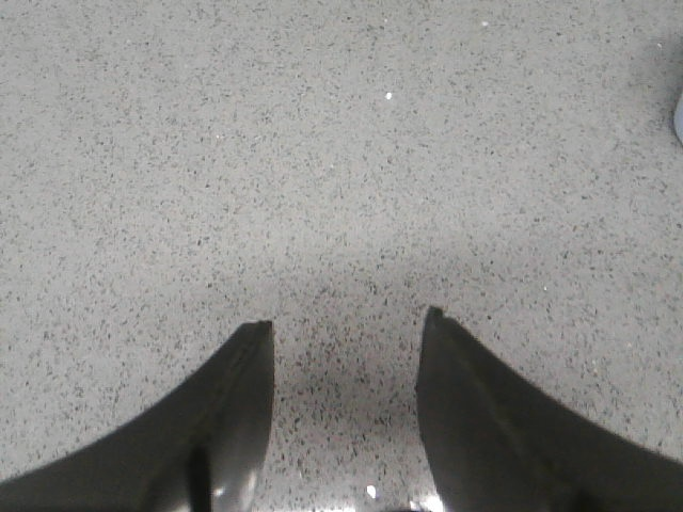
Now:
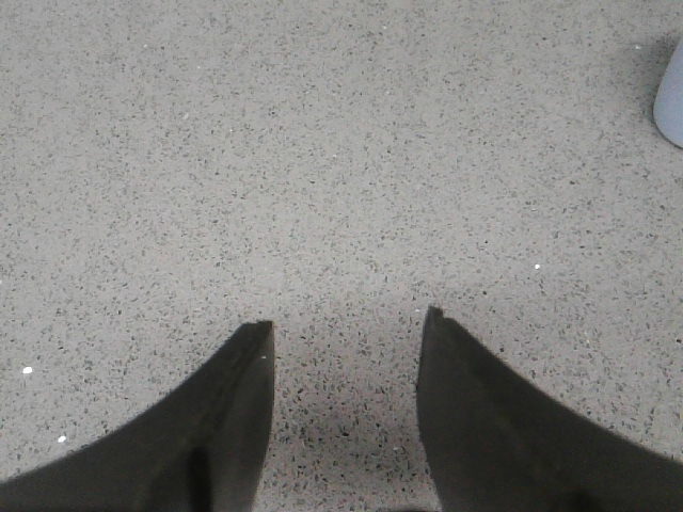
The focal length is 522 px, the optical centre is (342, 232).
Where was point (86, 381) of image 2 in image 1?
[77, 411]
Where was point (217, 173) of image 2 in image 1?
[207, 185]
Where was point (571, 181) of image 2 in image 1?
[583, 196]
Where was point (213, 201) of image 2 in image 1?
[204, 215]
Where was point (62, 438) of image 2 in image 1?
hidden
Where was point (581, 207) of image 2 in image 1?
[593, 225]
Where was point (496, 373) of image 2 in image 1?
on the gripper
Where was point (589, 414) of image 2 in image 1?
hidden
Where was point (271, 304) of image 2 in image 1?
hidden
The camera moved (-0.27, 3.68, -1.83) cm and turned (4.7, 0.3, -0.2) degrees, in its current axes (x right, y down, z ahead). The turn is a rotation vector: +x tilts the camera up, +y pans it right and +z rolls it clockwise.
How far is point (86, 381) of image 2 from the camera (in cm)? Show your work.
In image 1: (77, 411)
Lens distortion: small
With the camera's turn undone = (77, 411) rotated by (-4.7, -0.3, 0.2) degrees = (64, 460)
Shift in y = 460 − 381 = 79 px
Pixels from centre = 460 − 232 = 228 px
Depth = (focal length × move down − pixels from centre × move ahead) ÷ shift = (522 × 3.68 − 228 × (-1.83)) ÷ 79 = (1920.96 − (-417.24)) ÷ 79 = 2338.2 ÷ 79 = 29.6 cm
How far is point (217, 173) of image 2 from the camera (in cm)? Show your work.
In image 1: (207, 185)
Lens distortion: small
With the camera's turn undone = (207, 185) rotated by (-4.7, -0.3, 0.2) degrees = (205, 227)
Shift in y = 227 − 173 = 54 px
Pixels from centre = 227 − 232 = -5 px
Depth = (focal length × move down − pixels from centre × move ahead) ÷ shift = (522 × 3.68 − (-5) × (-1.83)) ÷ 54 = (1920.96 − 9.15) ÷ 54 = 1911.81 ÷ 54 = 35.4 cm
